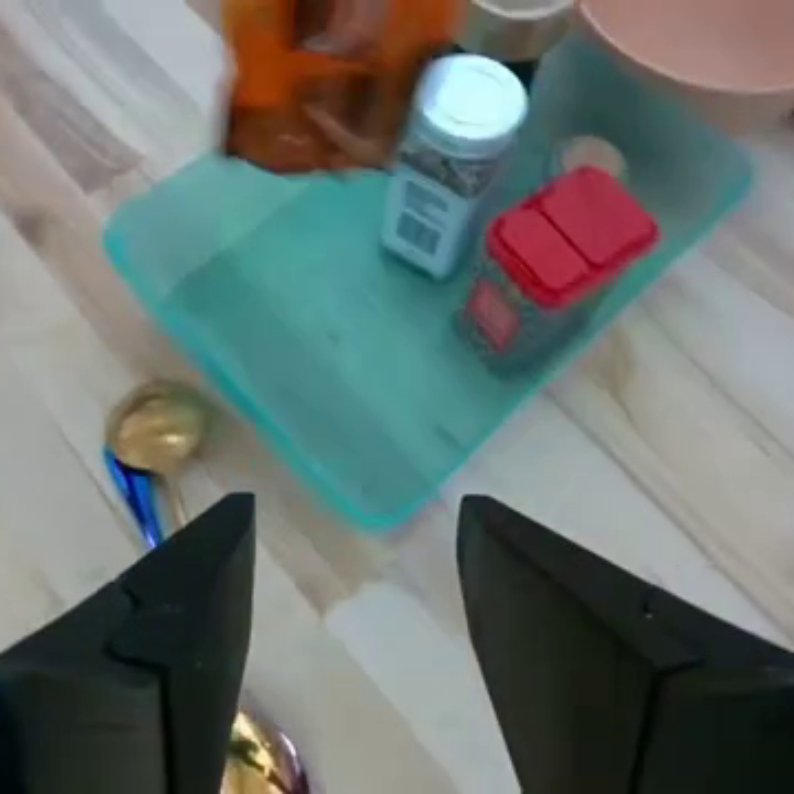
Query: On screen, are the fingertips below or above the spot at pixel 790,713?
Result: above
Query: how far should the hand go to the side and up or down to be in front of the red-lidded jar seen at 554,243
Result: 9.6 cm right / 1.3 cm up
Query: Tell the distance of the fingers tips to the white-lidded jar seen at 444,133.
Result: 22.5 cm
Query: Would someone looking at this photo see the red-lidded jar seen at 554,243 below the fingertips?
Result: no
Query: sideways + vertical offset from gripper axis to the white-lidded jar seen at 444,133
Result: 4.9 cm right / 5.5 cm up
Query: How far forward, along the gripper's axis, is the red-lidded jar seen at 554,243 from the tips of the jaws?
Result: 20.5 cm
